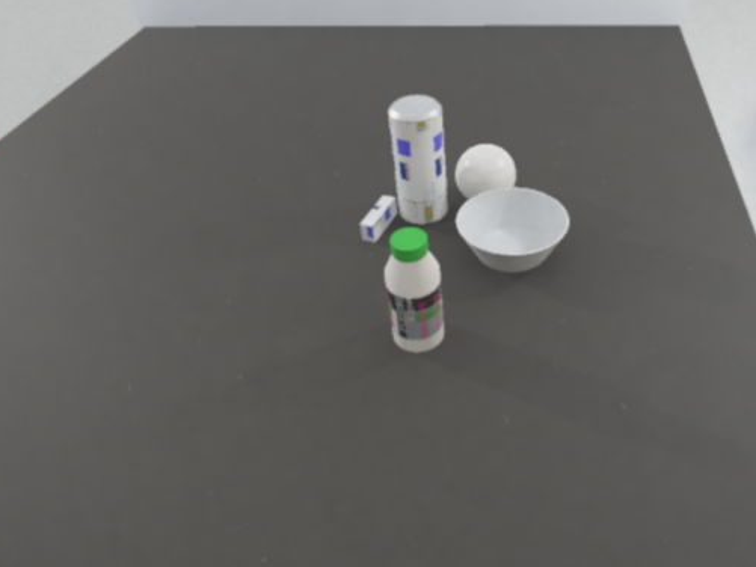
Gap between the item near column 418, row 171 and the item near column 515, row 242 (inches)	1.4 in
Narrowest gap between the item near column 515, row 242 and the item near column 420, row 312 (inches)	2.7 in
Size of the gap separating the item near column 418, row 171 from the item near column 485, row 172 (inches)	0.6 in
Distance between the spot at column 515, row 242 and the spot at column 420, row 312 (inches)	7.0 in
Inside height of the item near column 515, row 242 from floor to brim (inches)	1.4 in
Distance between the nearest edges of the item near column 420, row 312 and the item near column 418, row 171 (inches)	5.3 in
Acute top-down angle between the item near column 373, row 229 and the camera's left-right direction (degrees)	64 deg
